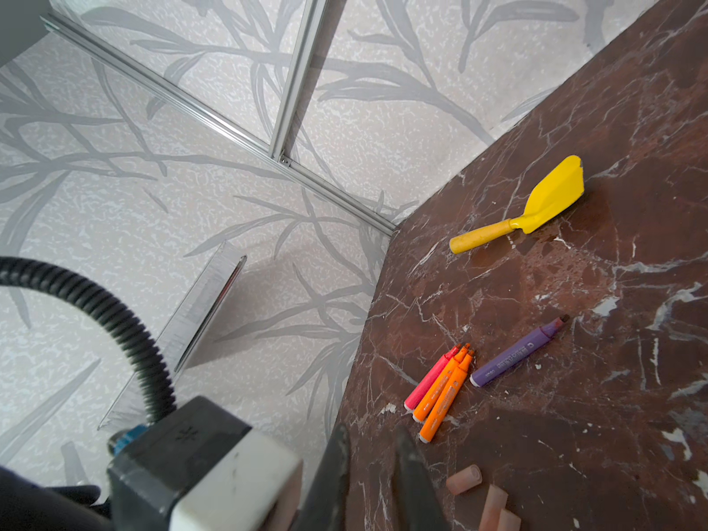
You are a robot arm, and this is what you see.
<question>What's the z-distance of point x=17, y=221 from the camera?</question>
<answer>about 604 millimetres</answer>
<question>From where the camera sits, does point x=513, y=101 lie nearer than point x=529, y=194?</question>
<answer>no</answer>
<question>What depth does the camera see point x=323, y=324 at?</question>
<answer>about 782 millimetres</answer>
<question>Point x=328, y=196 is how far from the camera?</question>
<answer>about 887 millimetres</answer>
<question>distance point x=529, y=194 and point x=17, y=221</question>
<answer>about 914 millimetres</answer>
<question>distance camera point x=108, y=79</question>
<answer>about 750 millimetres</answer>
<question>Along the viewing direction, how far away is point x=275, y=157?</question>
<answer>about 822 millimetres</answer>
